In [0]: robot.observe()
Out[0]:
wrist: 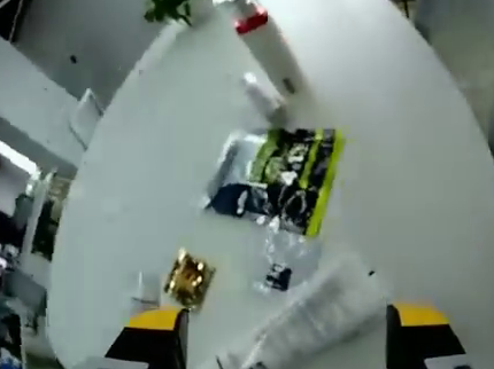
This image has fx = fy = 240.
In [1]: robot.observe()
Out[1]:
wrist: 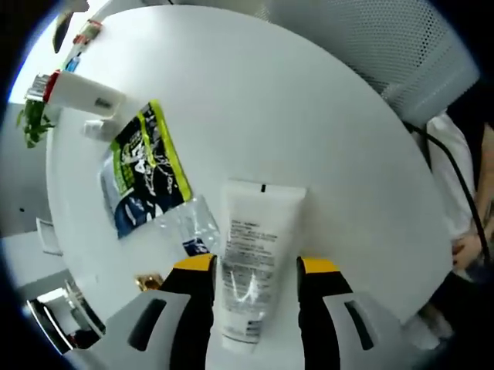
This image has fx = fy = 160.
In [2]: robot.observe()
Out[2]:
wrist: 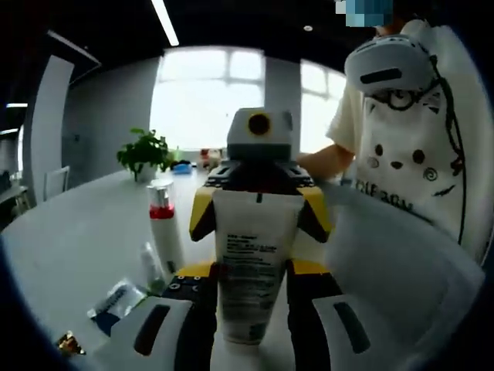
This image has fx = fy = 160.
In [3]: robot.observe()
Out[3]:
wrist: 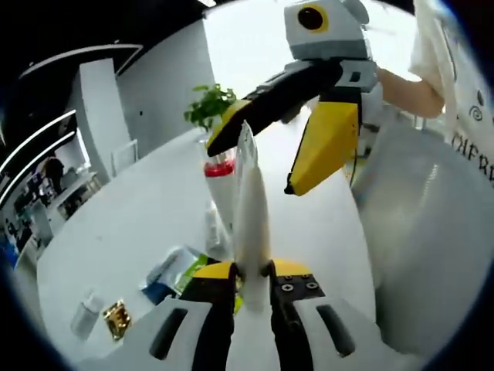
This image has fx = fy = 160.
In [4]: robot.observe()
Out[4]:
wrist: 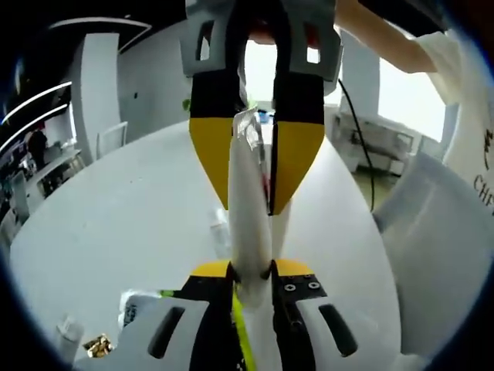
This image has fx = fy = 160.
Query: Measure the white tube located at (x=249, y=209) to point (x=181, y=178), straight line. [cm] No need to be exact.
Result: 38 cm
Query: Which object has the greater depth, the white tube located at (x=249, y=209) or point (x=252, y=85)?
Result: point (x=252, y=85)
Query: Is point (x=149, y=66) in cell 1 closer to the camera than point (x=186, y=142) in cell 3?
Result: yep
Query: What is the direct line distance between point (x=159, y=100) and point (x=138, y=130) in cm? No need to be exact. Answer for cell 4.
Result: 82 cm
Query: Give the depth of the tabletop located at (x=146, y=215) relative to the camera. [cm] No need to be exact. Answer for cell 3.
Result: 36 cm
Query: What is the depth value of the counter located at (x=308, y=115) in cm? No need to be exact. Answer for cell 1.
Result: 11 cm
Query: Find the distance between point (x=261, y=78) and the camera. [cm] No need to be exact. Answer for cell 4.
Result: 188 cm
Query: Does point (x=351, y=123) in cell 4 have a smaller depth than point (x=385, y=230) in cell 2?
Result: nope
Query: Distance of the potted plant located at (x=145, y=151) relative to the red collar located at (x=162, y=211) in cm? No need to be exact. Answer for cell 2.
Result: 82 cm
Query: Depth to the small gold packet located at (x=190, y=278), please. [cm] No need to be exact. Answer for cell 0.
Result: 27 cm
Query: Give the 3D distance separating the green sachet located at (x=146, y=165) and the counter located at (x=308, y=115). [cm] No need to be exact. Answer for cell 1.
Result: 16 cm
